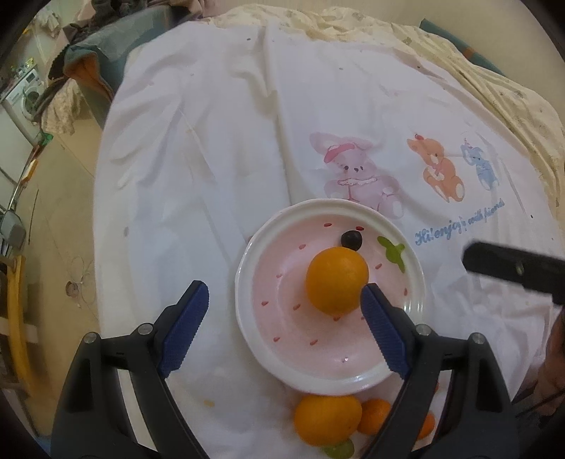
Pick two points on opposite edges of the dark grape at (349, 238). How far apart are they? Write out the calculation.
True size ≈ 2.5 cm
Endpoints: (341, 235), (362, 243)
Size in the image = √((362 − 341)² + (243 − 235)²) = 22 px
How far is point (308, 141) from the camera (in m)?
0.287
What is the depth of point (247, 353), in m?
0.170
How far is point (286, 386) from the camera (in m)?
0.162
